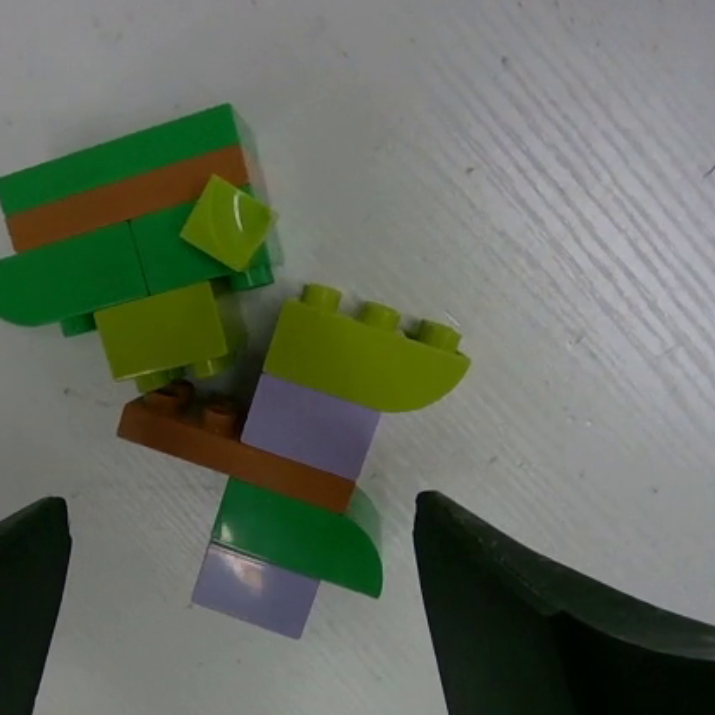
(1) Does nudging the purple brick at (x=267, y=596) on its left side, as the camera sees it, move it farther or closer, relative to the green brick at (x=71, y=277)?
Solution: farther
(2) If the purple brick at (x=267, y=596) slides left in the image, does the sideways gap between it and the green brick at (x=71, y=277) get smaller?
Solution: yes
